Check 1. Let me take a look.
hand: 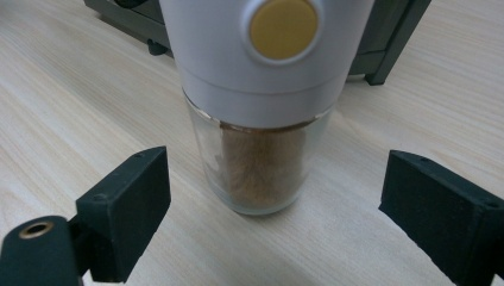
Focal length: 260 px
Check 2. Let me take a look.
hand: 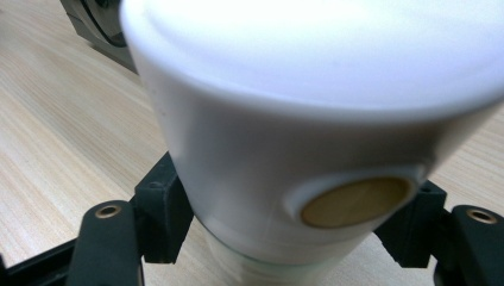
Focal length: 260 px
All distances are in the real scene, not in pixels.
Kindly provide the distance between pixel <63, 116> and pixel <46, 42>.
4.5 inches
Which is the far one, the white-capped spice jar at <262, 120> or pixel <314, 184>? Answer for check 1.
Pixel <314, 184>
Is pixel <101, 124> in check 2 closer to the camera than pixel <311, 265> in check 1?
Nope
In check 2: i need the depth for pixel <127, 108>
6.9 inches
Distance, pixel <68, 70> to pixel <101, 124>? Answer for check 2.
3.2 inches
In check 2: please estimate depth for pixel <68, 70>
8.2 inches
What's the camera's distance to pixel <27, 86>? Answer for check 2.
7.7 inches
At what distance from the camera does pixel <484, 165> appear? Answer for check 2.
5.2 inches
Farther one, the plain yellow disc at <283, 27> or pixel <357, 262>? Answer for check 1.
Pixel <357, 262>
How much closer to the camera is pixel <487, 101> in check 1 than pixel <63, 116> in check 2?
1.7 inches
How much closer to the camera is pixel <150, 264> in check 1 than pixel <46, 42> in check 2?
6.0 inches
